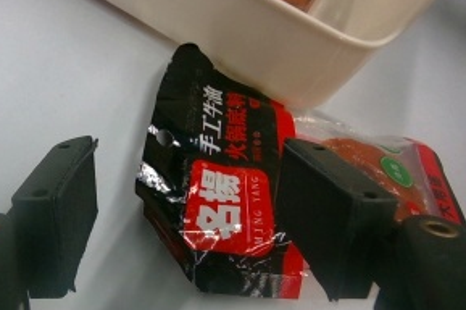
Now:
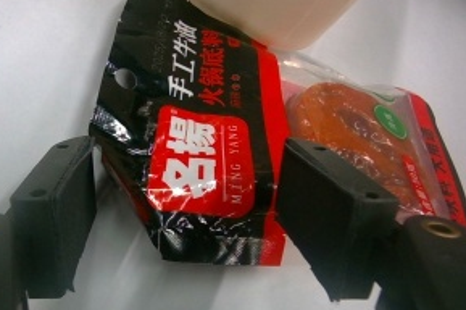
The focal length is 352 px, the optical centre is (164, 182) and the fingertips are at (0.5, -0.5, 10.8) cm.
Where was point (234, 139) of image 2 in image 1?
[256, 189]
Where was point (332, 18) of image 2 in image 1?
[346, 77]
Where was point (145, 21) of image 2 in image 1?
[180, 89]
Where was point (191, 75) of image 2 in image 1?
[218, 132]
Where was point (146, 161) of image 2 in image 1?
[182, 207]
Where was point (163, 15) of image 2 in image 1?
[194, 82]
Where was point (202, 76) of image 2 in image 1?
[228, 134]
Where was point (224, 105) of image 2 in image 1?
[248, 159]
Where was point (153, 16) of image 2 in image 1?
[186, 84]
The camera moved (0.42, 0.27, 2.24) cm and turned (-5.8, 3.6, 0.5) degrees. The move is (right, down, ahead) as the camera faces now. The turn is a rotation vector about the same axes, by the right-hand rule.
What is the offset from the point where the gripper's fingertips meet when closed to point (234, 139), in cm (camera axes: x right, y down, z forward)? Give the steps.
In image 1: (256, 189)
Lens distortion: small
Corrected for the turn = (256, 189) rotated by (5.8, -3.6, -0.5) degrees = (233, 153)
Disparity in y = 153 - 139 = 14 px
Pixels from centre = 153 - 182 = -29 px
Depth = (focal length × move down - pixels from centre × move ahead) / disparity = (352 × 0.27 - (-29) × 2.24) / 14 = (95.04 - (-64.96)) / 14 = 160 / 14 = 11.4 cm
Right of the camera = (x - centre x) × depth / focal length = (234 - 164) × 11.4 / 352 = 2.3 cm
Down from the camera = (y - centre y) × depth / focal length = (139 - 182) × 11.4 / 352 = -1.4 cm
From the fingertips = (right, down, depth) - fingertips = (2.3, -1.4, 11.4) - (0.5, -0.5, 10.8) = (1.8, -0.9, 0.6) cm
Between the fingers? maybe
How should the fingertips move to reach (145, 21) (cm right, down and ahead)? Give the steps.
In image 1: (180, 89)
Lens distortion: small
Corrected for the turn = (180, 89) rotated by (5.8, -3.6, -0.5) degrees = (157, 50)
Disparity in y = 50 - 21 = 29 px
Pixels from centre = 50 - 182 = -132 px
Depth = (focal length × move down - pixels from centre × move ahead) / disparity = (352 × 0.27 - (-132) × 2.24) / 29 = (95.04 - (-295.68)) / 29 = 390.72 / 29 = 13.5 cm
Right of the camera = (x - centre x) × depth / focal length = (145 - 164) × 13.5 / 352 = -0.7 cm
Down from the camera = (y - centre y) × depth / focal length = (21 - 182) × 13.5 / 352 = -6.2 cm
From the fingertips = (right, down, depth) - fingertips = (-0.7, -6.2, 13.5) - (0.5, -0.5, 10.8) = (-1.2, -5.7, 2.7) cm
Between the fingers? no
